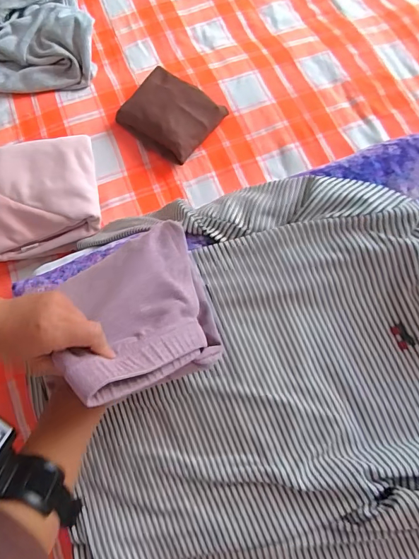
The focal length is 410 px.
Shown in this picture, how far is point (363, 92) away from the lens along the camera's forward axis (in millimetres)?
872

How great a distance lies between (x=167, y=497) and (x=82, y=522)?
9.7 centimetres

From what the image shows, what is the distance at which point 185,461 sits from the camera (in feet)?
1.607

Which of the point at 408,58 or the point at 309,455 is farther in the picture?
the point at 408,58

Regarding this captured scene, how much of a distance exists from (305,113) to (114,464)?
2.358 feet

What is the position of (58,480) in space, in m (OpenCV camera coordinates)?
(-0.128, 0.159, 0.342)

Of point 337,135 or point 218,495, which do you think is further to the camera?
point 337,135

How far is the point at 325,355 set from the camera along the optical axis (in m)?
0.517

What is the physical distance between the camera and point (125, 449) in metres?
0.486

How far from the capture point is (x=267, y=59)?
86.8 cm

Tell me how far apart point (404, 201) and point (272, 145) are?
352 millimetres

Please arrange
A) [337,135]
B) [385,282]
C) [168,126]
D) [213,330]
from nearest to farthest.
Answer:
[213,330]
[385,282]
[168,126]
[337,135]

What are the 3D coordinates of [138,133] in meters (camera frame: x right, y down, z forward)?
(-0.145, -0.289, 0.755)

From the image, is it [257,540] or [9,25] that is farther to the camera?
[9,25]

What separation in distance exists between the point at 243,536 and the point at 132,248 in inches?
12.33

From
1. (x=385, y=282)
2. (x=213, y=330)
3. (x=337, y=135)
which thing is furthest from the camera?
(x=337, y=135)

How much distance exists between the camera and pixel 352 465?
1.603 feet

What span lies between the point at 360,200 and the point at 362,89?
18.96 inches

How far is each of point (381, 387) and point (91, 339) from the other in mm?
338

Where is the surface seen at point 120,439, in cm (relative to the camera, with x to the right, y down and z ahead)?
(-11.0, 17.6, 48.7)

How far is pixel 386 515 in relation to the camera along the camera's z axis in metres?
0.474

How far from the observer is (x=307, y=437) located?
498 millimetres

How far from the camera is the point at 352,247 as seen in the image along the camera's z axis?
51.3 cm
